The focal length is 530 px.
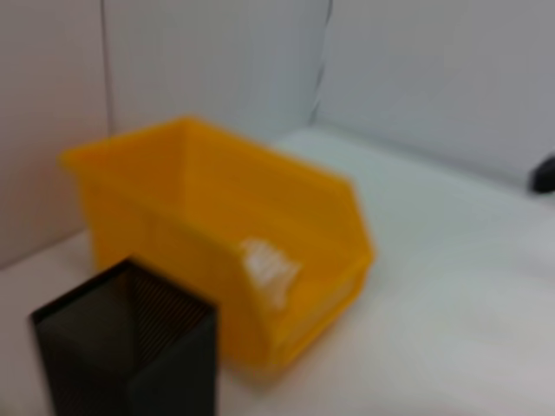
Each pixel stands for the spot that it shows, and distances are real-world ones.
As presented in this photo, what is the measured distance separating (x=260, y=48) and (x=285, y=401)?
1.470 feet

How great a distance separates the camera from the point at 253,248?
46.8 cm

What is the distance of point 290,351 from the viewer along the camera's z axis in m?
0.374

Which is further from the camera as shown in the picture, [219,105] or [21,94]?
[219,105]

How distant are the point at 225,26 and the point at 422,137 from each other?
1.104 feet

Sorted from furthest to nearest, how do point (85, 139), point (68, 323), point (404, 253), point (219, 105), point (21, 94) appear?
point (219, 105), point (404, 253), point (85, 139), point (21, 94), point (68, 323)

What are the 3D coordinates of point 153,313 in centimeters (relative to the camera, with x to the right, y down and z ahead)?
(-7.1, 6.3, 32.1)

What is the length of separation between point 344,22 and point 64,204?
48.1cm

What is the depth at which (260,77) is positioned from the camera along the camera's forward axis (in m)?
0.693

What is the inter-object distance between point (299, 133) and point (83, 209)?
48.0 cm

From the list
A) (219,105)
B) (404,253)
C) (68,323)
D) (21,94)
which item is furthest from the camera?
(219,105)

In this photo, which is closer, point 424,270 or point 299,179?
point 299,179

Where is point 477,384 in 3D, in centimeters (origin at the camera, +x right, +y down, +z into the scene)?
(16.1, 13.7, 41.7)

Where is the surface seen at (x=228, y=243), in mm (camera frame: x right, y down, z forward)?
(-27, 21, 332)

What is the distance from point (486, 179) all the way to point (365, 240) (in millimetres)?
380

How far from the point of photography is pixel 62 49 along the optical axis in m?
0.441

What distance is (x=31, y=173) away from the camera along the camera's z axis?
462 mm

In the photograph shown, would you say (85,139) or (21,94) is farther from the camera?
(85,139)

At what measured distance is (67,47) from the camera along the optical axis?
444 mm

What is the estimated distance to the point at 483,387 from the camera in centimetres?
41.5

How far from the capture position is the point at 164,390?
279mm

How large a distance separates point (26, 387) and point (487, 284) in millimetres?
425

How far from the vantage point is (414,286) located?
0.522 meters
